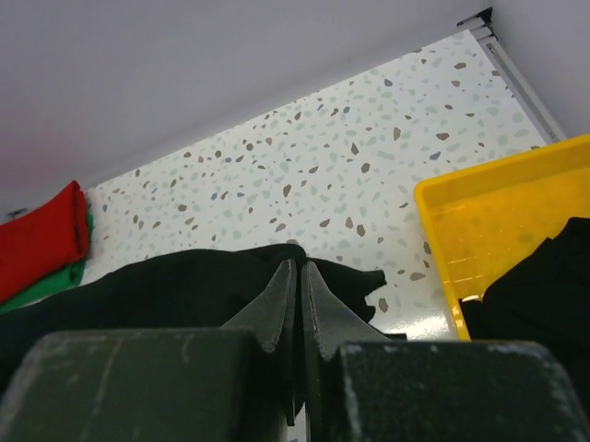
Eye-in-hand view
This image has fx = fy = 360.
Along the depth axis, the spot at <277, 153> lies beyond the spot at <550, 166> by 0.206 m.
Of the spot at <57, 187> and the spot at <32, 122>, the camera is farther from the spot at <57, 187>.
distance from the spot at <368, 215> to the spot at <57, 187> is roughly 0.741 m
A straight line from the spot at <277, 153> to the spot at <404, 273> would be 0.325 m long.
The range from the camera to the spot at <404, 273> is 0.511 m.
